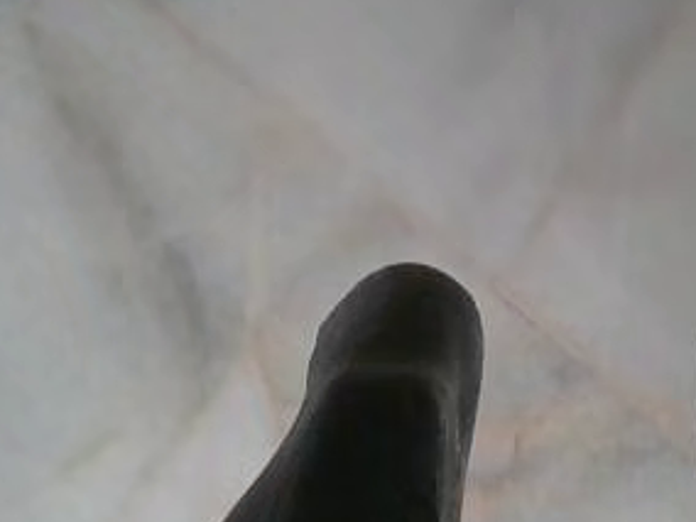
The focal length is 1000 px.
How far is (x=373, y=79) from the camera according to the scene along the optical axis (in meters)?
0.67

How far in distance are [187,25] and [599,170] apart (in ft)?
0.99

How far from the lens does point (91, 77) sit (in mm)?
733

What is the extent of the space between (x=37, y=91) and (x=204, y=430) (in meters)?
0.27

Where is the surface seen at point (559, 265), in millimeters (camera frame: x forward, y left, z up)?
(631, -136, -4)

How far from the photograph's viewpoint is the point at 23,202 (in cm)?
74.5

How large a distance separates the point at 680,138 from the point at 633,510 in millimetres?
242

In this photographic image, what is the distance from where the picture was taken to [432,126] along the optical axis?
2.161 feet

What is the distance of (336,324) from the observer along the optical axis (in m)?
0.10

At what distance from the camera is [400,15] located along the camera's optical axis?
668 mm

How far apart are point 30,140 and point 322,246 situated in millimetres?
227

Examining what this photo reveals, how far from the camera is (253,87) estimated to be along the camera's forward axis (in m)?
0.70

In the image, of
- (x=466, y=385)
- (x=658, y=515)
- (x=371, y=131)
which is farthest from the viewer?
(x=371, y=131)

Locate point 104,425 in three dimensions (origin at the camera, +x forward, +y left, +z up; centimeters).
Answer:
(72.3, 16.7, -11.6)

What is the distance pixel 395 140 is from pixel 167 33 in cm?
18.0

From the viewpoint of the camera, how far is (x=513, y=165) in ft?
2.11

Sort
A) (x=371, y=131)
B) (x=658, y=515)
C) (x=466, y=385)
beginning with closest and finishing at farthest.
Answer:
(x=466, y=385) → (x=658, y=515) → (x=371, y=131)

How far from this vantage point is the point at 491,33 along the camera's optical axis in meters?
0.65

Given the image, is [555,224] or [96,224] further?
[96,224]

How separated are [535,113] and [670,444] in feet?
0.76

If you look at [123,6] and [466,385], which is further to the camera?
[123,6]

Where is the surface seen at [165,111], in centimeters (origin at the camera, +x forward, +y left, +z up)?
(71.5, 12.4, 10.2)

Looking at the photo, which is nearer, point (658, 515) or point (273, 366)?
point (658, 515)
